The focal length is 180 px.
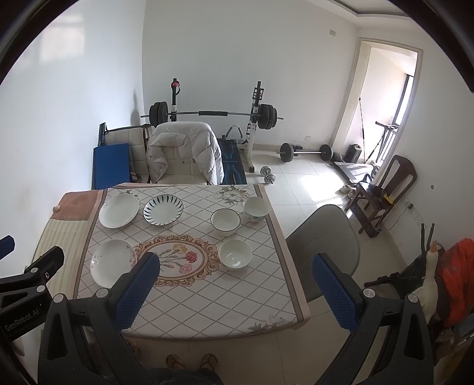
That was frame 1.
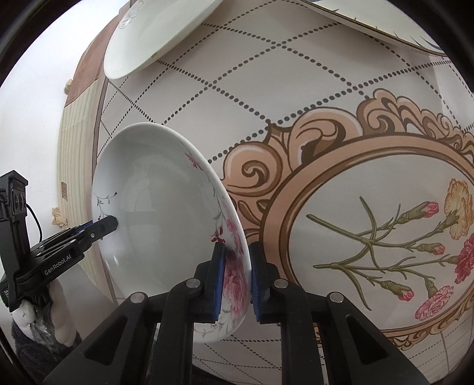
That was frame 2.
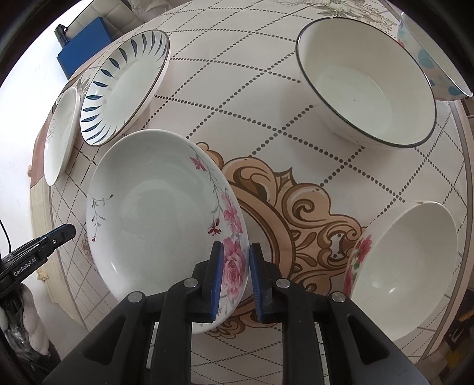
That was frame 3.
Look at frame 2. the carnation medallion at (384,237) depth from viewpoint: 0.08 m
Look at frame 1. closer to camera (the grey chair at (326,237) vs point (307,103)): the grey chair at (326,237)
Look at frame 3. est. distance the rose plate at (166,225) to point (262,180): 0.10 m
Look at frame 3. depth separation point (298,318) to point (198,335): 0.12 m
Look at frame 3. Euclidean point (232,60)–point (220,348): 0.33 m
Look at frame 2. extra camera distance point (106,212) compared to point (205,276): 0.09 m
